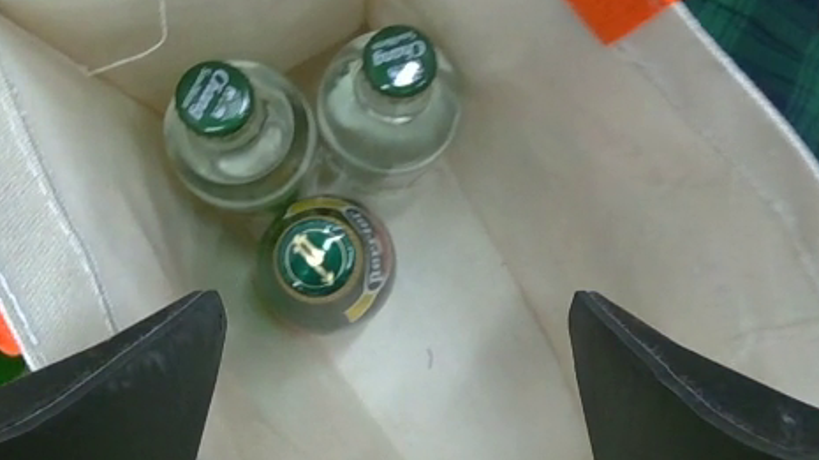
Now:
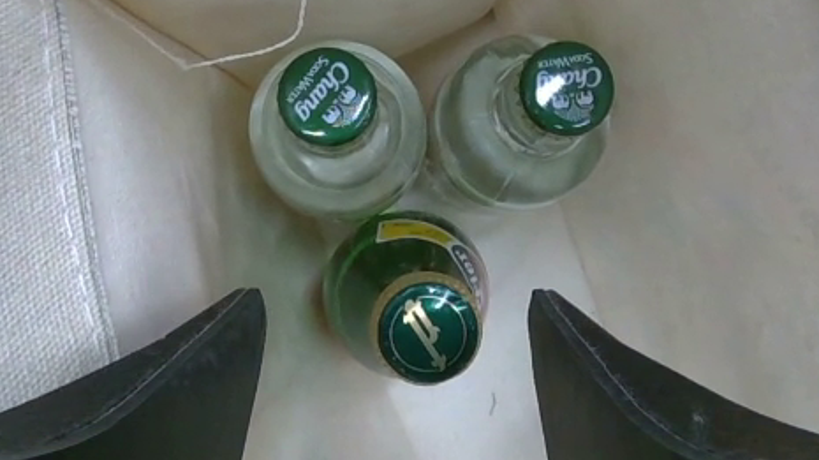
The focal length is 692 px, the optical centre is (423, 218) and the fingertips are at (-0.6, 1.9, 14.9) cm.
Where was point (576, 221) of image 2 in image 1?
[470, 186]
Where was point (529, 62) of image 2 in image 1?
[367, 46]
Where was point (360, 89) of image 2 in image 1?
[239, 87]
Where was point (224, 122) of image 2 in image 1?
[151, 150]
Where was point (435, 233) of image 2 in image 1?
[333, 202]
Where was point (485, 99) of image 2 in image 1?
[351, 86]
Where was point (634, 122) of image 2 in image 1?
[480, 85]
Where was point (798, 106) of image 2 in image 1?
[552, 38]
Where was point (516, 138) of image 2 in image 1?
[380, 112]
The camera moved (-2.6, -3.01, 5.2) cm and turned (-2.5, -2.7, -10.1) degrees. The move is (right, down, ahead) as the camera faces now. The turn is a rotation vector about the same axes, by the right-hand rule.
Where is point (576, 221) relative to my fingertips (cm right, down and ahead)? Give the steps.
In image 1: (470, 186)
Lens distortion: small
Corrected for the turn = (470, 186) rotated by (2.5, 2.7, 10.1) degrees = (510, 167)
Disparity in x = 510 - 576 = -66 px
Pixels from centre = 510 - 423 = 87 px
Depth = (focal length · move right - pixels from centre · move ahead) / disparity = (692 · (-2.6) - 87 · 5.2) / (-66) = (-1799.2 - 452.4) / (-66) = -2251.6 / (-66) = 34.1 cm
Right of the camera = (x - centre x) · depth / focal length = (576 - 423) · 34.1 / 692 = 7.5 cm
Down from the camera = (y - centre y) · depth / focal length = (221 - 218) · 34.1 / 692 = 0.1 cm
From the fingertips = (right, down, depth) - fingertips = (7.5, 0.1, 34.1) - (-0.6, 1.9, 14.9) = (8.1, -1.8, 19.2) cm
Between the fingers? no
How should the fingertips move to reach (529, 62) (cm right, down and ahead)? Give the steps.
In image 1: (367, 46)
Lens distortion: small
Corrected for the turn = (367, 46) rotated by (2.5, 2.7, 10.1) degrees = (433, 10)
Disparity in x = 433 - 529 = -96 px
Pixels from centre = 433 - 423 = 10 px
Depth = (focal length · move right - pixels from centre · move ahead) / disparity = (692 · (-2.6) - 10 · 5.2) / (-96) = (-1799.2 - 52) / (-96) = -1851.2 / (-96) = 19.3 cm
Right of the camera = (x - centre x) · depth / focal length = (529 - 423) · 19.3 / 692 = 3.0 cm
Down from the camera = (y - centre y) · depth / focal length = (62 - 218) · 19.3 / 692 = -4.4 cm
From the fingertips = (right, down, depth) - fingertips = (3.0, -4.4, 19.3) - (-0.6, 1.9, 14.9) = (3.6, -6.3, 4.4) cm
Between the fingers? no
